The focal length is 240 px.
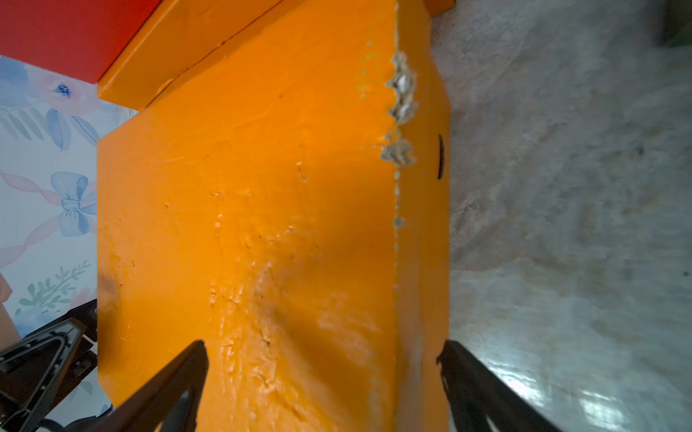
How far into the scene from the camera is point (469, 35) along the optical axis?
0.532 ft

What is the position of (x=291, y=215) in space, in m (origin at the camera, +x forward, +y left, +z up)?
(0.102, 0.017, 0.000)

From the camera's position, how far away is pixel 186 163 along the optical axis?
0.154m

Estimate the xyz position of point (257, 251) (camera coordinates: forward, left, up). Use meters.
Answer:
(0.115, 0.035, -0.015)

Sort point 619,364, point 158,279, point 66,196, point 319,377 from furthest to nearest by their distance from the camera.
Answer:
point 66,196 > point 158,279 > point 619,364 > point 319,377

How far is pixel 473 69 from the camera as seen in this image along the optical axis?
0.530 ft

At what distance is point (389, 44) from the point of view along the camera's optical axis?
0.250 ft

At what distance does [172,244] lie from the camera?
0.164 metres

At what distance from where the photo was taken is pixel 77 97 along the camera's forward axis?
595 millimetres

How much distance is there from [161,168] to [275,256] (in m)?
0.128

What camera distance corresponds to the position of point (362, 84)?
82mm

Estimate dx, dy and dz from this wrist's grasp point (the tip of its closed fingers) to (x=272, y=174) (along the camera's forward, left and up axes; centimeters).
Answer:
(1.3, 2.7, 6.8)

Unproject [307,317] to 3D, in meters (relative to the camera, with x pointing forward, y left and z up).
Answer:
(0.099, 0.009, -0.038)

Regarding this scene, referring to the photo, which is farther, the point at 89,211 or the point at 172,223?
the point at 89,211

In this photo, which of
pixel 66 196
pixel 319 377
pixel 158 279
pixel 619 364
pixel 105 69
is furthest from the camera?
pixel 66 196

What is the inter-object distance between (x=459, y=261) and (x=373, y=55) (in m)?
0.139

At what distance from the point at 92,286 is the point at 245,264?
0.747 metres

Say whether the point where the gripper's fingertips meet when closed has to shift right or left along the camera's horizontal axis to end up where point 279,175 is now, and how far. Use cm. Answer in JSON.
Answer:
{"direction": "left", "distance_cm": 2.3}

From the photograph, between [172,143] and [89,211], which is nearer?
[172,143]

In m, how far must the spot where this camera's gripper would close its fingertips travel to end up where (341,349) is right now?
0.008

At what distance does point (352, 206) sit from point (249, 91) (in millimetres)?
77

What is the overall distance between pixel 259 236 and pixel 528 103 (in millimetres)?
171

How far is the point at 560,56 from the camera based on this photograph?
137 millimetres

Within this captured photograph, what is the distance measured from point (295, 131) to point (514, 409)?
107 mm

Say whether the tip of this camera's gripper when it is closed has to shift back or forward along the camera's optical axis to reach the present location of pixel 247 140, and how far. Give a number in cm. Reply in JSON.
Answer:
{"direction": "forward", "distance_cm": 2.3}

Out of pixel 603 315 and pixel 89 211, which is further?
pixel 89 211

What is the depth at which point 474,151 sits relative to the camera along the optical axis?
162mm
